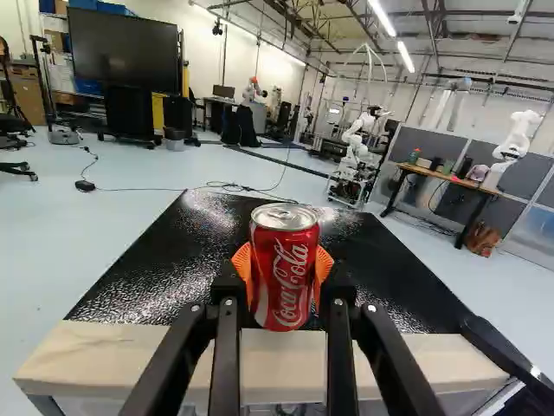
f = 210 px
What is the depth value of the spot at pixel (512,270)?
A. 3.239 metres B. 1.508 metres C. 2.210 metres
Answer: C. 2.210 metres
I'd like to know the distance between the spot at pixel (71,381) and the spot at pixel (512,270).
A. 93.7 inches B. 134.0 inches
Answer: B. 134.0 inches
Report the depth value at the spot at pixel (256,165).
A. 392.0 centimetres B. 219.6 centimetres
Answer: A. 392.0 centimetres
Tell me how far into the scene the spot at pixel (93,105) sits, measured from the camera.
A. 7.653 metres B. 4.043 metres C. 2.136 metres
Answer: B. 4.043 metres
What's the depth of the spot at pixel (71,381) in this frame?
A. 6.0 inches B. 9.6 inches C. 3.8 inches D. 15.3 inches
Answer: A. 6.0 inches
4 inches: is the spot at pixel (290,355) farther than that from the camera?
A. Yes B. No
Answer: A. Yes
